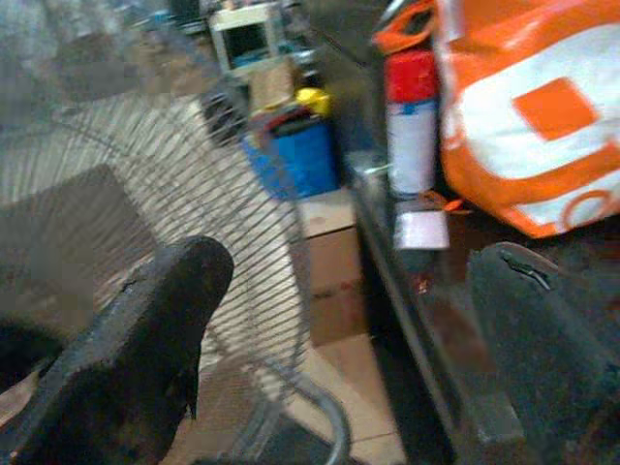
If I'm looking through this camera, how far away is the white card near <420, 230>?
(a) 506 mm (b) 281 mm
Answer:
(a)
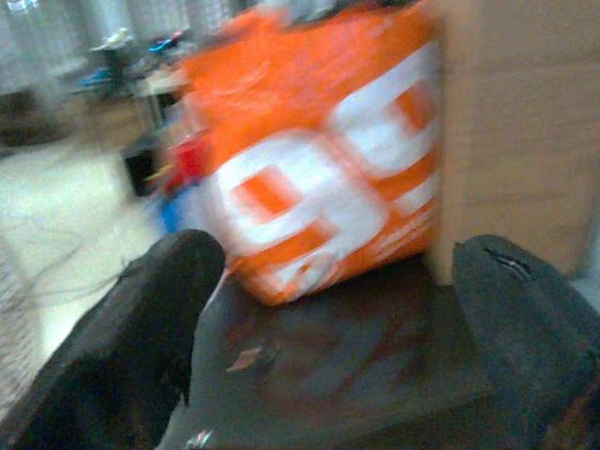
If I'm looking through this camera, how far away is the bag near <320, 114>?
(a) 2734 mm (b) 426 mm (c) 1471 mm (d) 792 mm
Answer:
(b)
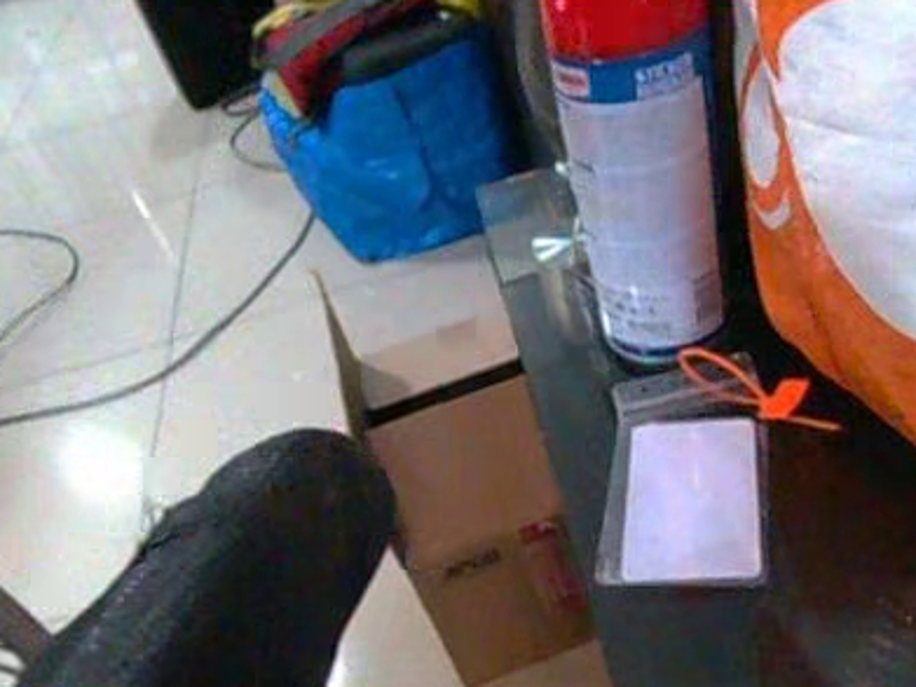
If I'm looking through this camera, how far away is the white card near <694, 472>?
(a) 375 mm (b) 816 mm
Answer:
(a)
